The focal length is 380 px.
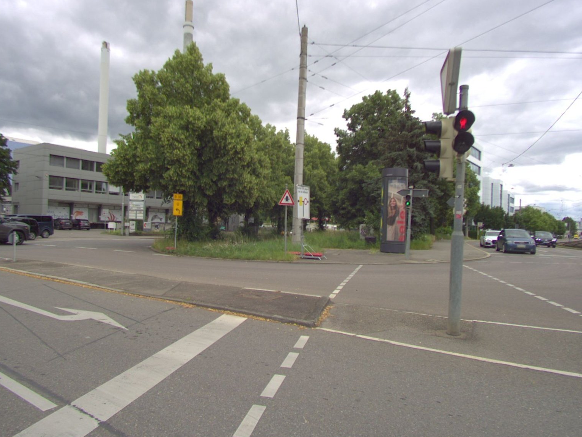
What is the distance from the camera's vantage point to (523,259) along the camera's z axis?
67.8 ft

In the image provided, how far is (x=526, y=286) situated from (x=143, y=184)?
22.4m

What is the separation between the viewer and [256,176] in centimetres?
2691

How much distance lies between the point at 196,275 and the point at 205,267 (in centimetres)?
299

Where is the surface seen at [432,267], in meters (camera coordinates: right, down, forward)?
(5.83, 1.95, 16.34)

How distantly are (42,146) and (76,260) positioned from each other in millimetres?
48576

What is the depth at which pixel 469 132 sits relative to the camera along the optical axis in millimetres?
5225

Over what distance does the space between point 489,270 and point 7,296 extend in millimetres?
15354

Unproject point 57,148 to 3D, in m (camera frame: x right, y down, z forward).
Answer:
(-35.81, -10.46, 55.56)

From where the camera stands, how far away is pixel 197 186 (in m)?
23.8

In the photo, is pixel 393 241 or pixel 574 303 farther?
pixel 393 241

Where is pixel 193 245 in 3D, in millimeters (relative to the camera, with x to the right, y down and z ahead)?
(-6317, 1718, 24216)

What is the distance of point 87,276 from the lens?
1027 cm

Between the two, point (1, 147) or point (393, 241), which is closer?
point (393, 241)

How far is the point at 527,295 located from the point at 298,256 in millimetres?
10781

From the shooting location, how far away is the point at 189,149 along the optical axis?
75.1 feet

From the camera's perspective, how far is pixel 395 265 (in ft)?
56.8

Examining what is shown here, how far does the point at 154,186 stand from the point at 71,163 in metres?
43.5

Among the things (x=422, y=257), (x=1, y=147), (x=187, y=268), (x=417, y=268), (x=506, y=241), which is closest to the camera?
(x=187, y=268)

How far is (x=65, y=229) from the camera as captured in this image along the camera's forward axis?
175ft

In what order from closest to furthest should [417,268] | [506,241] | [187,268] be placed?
[187,268], [417,268], [506,241]

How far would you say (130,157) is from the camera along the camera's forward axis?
24.3 m

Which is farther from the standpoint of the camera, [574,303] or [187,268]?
[187,268]
